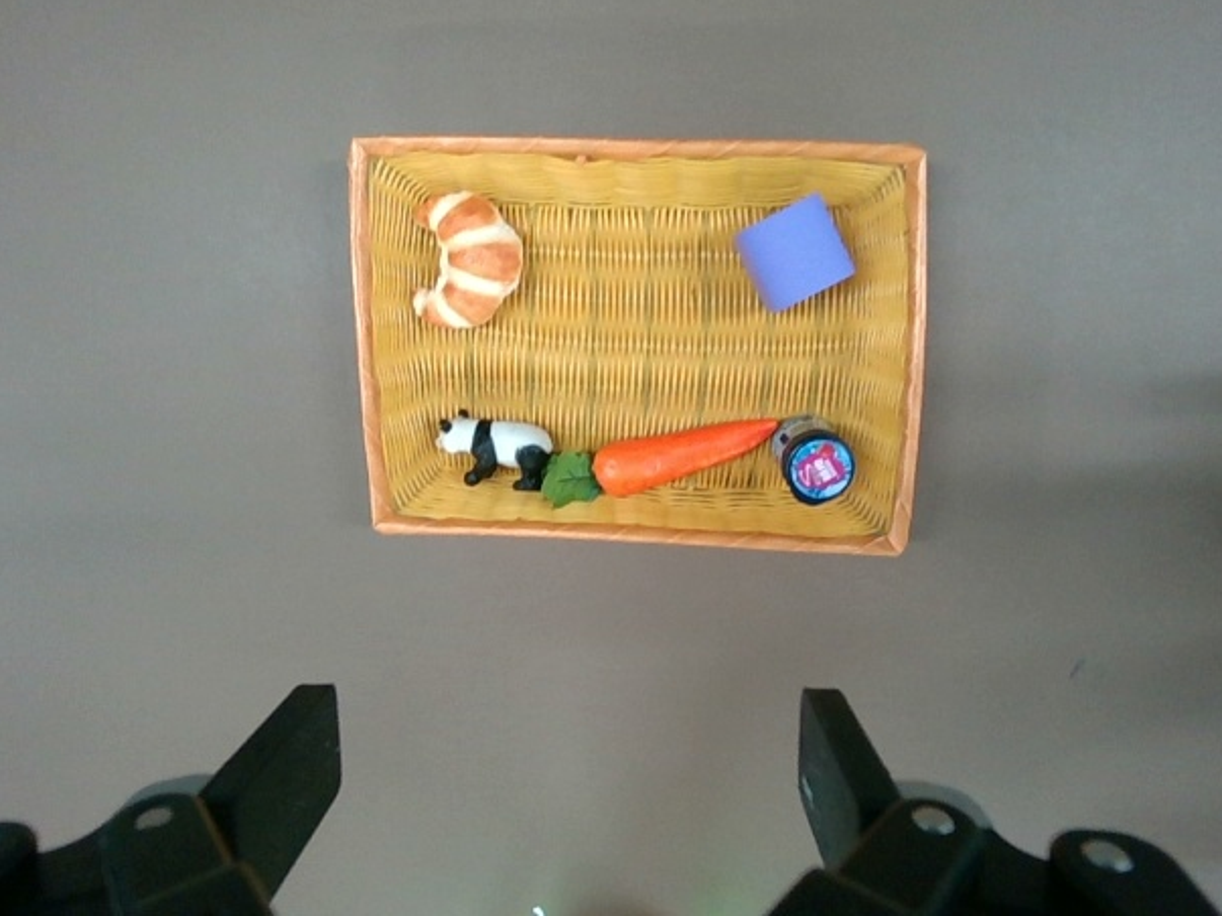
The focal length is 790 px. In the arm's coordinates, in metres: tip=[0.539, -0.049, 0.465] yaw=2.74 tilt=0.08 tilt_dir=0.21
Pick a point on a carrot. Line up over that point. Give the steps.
Carrot: at (649, 461)
Spot straight below the gripper: (646, 438)
Offset right in the image ≈ 0.002 m
Offset up in the image ≈ -0.015 m
Image right, in the arm's axes = (cos(yaw), sin(yaw)) = (cos(2.74), sin(2.74)) = (-0.920, 0.391)
Image up, in the arm's axes = (-sin(yaw), cos(yaw)) = (-0.391, -0.920)
Move = offset right * image right + offset up * image up = 0.002 * (-0.920, 0.391) + (-0.015) * (-0.391, -0.920) = (0.004, 0.015) m
Goal = tip + move = (0.539, -0.049) + (0.004, 0.015) = (0.543, -0.034) m
Length of the move = sqrt(0.004^2 + 0.015^2) = 0.016 m
Lined up before moving (within 0.02 m)? 0.016 < 0.02, so yes
